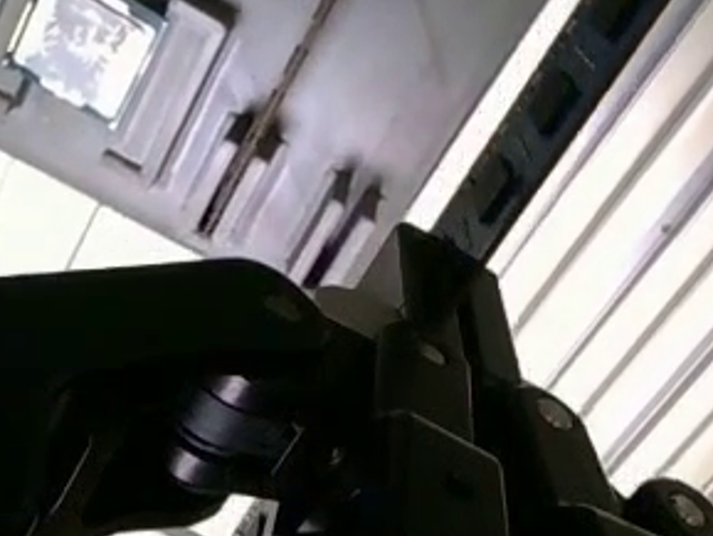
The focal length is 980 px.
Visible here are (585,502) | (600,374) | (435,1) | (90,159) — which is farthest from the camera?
(600,374)

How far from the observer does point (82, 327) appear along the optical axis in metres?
0.09

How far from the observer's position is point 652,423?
0.34 metres

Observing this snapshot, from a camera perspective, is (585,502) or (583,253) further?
(583,253)

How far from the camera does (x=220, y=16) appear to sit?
28.9 centimetres

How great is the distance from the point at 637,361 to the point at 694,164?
0.07 m

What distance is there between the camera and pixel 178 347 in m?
0.10

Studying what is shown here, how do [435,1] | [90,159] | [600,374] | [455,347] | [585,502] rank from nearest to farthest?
1. [585,502]
2. [455,347]
3. [435,1]
4. [90,159]
5. [600,374]

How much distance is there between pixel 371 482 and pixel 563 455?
33 mm

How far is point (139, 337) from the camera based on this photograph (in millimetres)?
95

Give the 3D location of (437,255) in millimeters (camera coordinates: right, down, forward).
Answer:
(13, -2, 150)

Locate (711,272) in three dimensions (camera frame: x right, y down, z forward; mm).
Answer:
(118, 2, 319)

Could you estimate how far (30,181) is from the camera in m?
0.33

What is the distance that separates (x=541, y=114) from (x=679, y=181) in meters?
0.17

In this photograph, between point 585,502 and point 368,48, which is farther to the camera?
point 368,48

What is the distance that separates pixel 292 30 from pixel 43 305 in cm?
21.2

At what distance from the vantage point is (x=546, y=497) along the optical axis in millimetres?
105

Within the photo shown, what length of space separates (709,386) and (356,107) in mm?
157

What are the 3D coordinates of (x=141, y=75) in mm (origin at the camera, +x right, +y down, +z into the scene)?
(-62, -56, 290)

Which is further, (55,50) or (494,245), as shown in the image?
(55,50)

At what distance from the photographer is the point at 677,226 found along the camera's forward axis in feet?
1.03

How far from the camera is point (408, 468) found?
0.09 meters

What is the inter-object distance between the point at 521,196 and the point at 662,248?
0.608 feet
